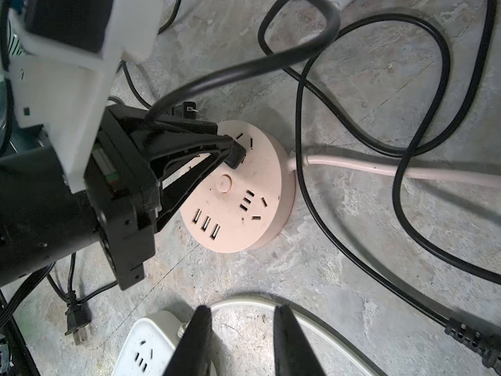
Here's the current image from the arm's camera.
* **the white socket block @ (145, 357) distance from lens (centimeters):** 26
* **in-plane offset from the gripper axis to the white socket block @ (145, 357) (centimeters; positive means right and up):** -8, -18
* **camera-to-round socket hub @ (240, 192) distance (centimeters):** 23
